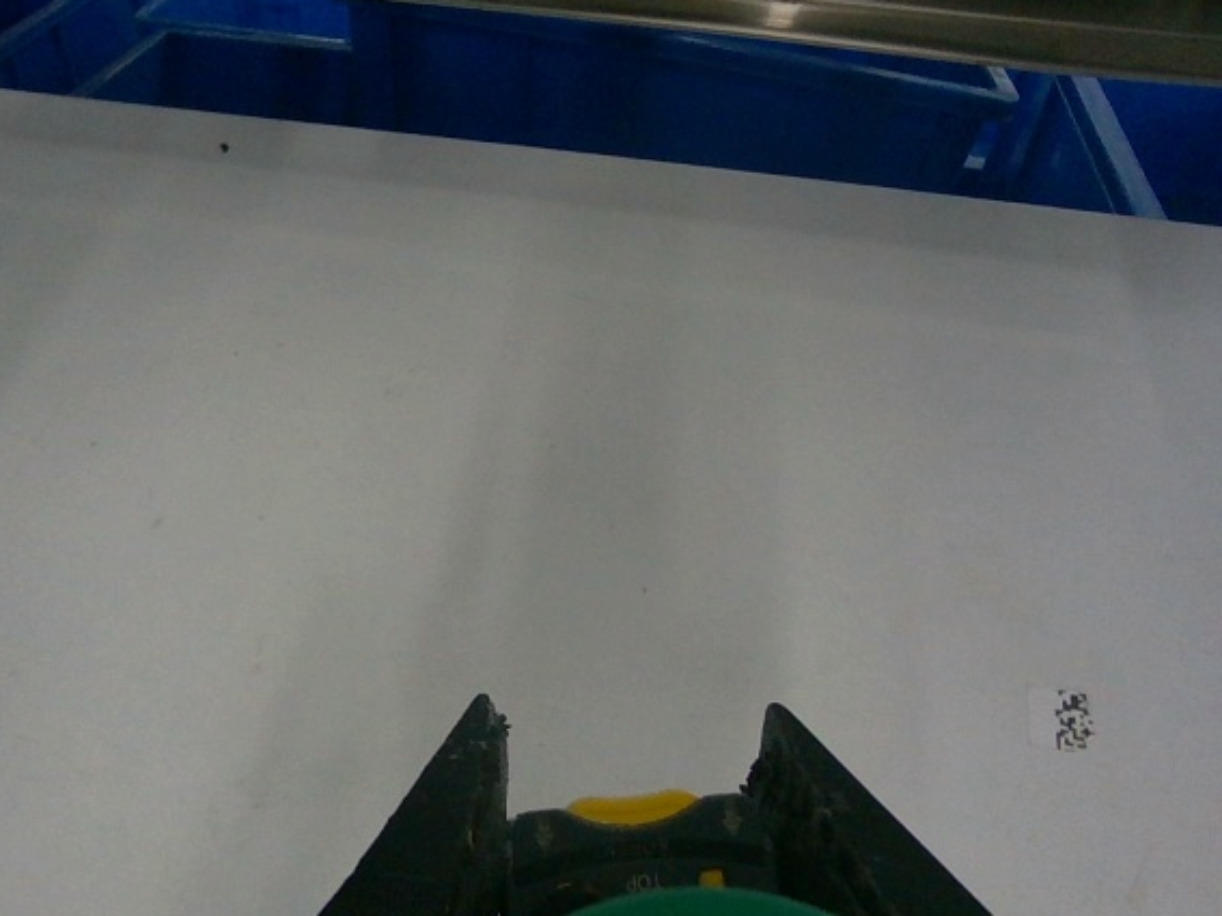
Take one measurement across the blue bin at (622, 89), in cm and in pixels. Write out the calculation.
Physical size ~ 46.1 cm
Edge pixels: (359, 60), (978, 130)
Size in the image = sqrt((978 - 359)**2 + (130 - 60)**2) = 623 px
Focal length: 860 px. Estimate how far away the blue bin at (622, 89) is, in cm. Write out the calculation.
Depth = focal length * physical size / size in the image = 860 * 46.1 / 623 = 63.6 cm
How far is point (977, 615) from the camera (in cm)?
26.4
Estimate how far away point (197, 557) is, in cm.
26.9
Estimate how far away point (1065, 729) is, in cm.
24.4
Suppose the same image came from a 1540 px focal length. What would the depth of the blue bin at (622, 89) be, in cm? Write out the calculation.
Depth = focal length * physical size / size in the image = 1540 * 46.1 / 623 = 114.0 cm
